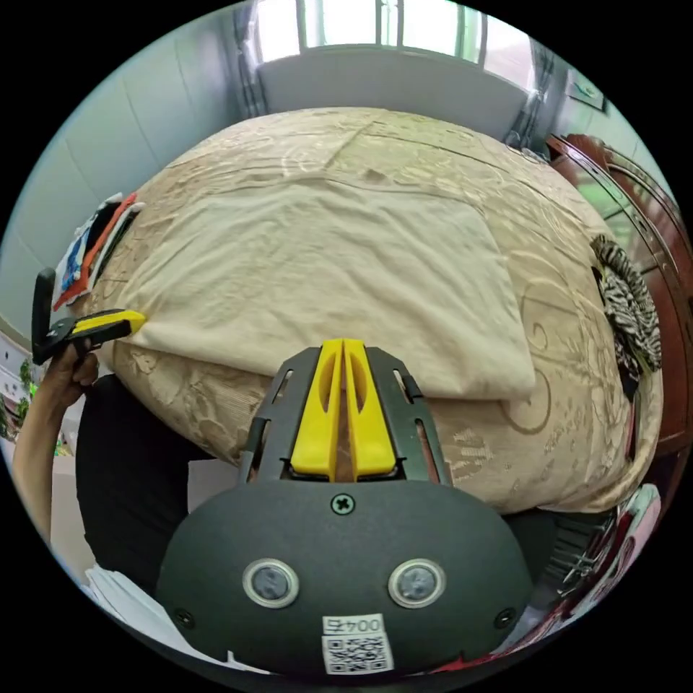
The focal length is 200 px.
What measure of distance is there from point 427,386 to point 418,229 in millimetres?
242

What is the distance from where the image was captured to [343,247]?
259mm

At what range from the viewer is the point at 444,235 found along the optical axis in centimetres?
26.6

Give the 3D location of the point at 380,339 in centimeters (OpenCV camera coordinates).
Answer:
(3.4, -1.3, 21.0)

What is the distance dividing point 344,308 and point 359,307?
0.017 m

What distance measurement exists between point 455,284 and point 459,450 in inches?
7.92

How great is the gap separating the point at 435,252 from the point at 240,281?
10.82 inches

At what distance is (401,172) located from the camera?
0.363 meters

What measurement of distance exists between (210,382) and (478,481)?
326 mm

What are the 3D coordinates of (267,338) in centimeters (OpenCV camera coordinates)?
(-8.9, -1.5, 21.0)

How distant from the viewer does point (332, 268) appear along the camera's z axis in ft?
0.805

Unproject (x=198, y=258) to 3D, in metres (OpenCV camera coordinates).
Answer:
(-0.249, -0.154, 0.258)

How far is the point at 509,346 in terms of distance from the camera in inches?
7.65

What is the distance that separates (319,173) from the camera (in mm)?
333

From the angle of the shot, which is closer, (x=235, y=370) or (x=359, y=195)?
(x=235, y=370)

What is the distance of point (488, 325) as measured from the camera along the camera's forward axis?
20.9cm

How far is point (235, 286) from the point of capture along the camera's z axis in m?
0.236

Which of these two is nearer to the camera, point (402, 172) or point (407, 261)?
point (407, 261)

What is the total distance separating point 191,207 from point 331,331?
49.4 cm

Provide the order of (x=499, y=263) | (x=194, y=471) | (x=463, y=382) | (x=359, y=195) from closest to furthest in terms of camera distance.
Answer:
(x=463, y=382)
(x=499, y=263)
(x=359, y=195)
(x=194, y=471)

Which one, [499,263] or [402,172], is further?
[402,172]

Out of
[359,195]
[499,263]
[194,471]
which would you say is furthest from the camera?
[194,471]

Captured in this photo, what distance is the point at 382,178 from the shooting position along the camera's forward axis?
0.334 m
